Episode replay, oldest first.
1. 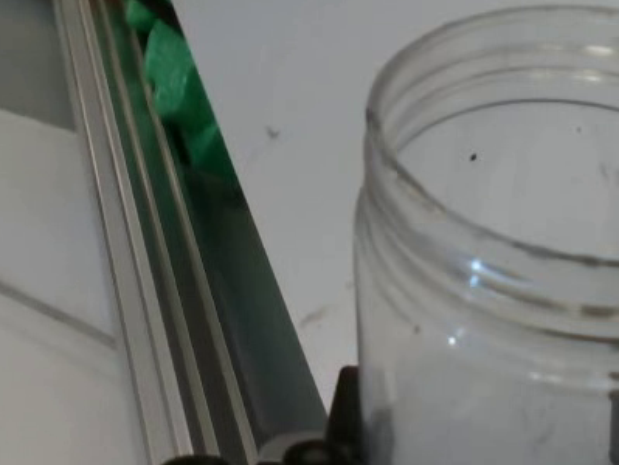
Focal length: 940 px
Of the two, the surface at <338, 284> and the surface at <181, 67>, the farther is the surface at <181, 67>.
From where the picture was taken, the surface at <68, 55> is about 36.1 inches away.
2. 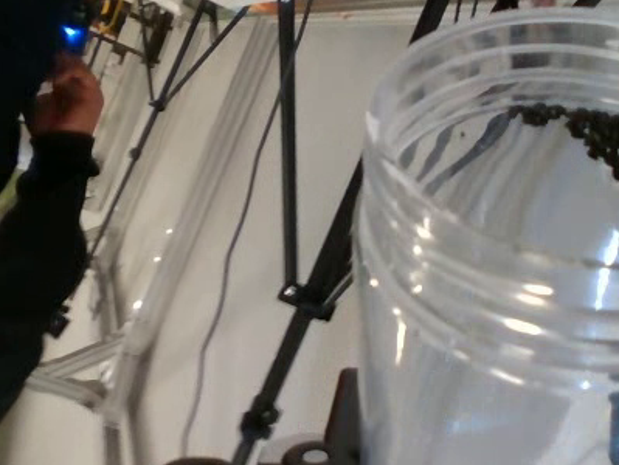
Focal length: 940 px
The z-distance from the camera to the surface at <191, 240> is 133.1 inches.
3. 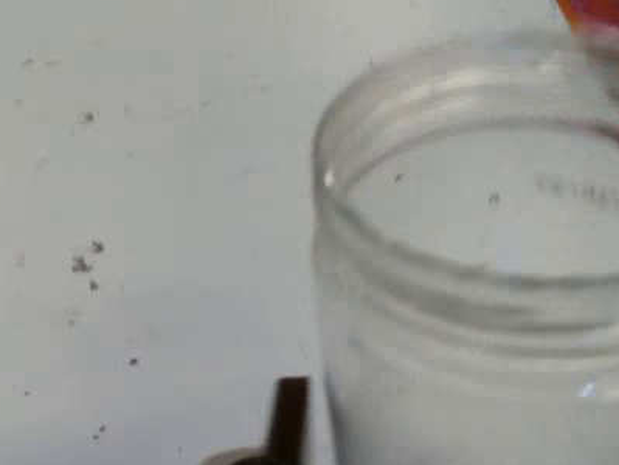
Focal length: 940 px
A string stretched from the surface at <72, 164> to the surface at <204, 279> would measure 3.6 inches.
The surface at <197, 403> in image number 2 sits 104.7 inches from the camera.
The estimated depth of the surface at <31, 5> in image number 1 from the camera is 38.5 inches.
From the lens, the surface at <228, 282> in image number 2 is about 106.6 inches away.
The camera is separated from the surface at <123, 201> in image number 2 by 173.3 inches.
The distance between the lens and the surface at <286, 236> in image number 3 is 14.9 inches.
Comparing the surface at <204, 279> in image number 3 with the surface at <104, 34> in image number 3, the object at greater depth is the surface at <104, 34> in image number 3.
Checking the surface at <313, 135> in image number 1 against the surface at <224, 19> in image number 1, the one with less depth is the surface at <313, 135> in image number 1.
